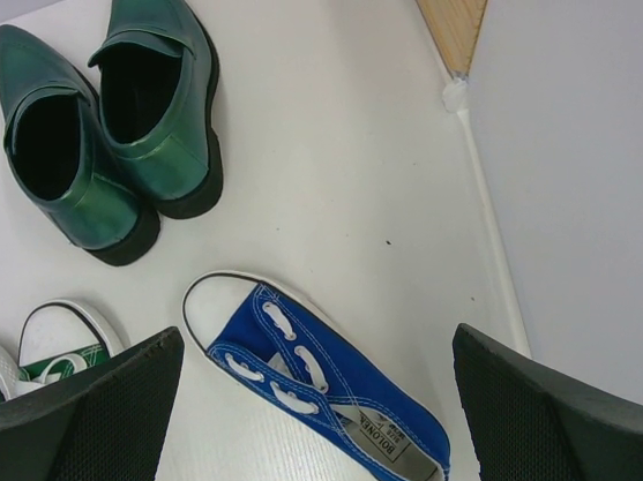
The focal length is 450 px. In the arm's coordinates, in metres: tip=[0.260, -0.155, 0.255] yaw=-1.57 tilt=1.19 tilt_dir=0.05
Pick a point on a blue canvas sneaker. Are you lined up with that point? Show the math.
Blue canvas sneaker: pixel (324, 386)
Going straight down, the gripper lands at: (350, 381)
Gap right in the picture ~ -0.019 m
Gap up in the picture ~ -0.004 m
Picture right, in the arm's axes = (cos(yaw), sin(yaw)) = (cos(-1.57), sin(-1.57)) = (0.001, -1.000)
Picture up, in the arm's axes = (-sin(yaw), cos(yaw)) = (1.000, 0.001)
Move = gap right * picture right + gap up * picture up = -0.019 * (0.001, -1.000) + (-0.004) * (1.000, 0.001) = (-0.004, 0.019) m
Goal = tip + move = (0.260, -0.155) + (-0.004, 0.019) = (0.256, -0.136) m
Distance to move = sqrt((-0.004)**2 + 0.019**2) = 0.019 m
Lined up (within 0.02 m)? 0.019 < 0.02, so yes
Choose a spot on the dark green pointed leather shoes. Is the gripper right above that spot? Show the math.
Dark green pointed leather shoes: pixel (117, 127)
Going straight down, the gripper lands at: (350, 381)
Gap right in the picture ~ -0.189 m
Gap up in the picture ~ 0.210 m
Picture right, in the arm's axes = (cos(yaw), sin(yaw)) = (cos(-1.57), sin(-1.57)) = (0.001, -1.000)
Picture up, in the arm's axes = (-sin(yaw), cos(yaw)) = (1.000, 0.001)
Move = gap right * picture right + gap up * picture up = -0.189 * (0.001, -1.000) + 0.210 * (1.000, 0.001) = (0.210, 0.189) m
Goal = tip + move = (0.260, -0.155) + (0.210, 0.189) = (0.470, 0.034) m
Distance to move = sqrt(0.210**2 + 0.189**2) = 0.283 m
Lined up (within 0.02 m)? 0.283 >= 0.02, so no
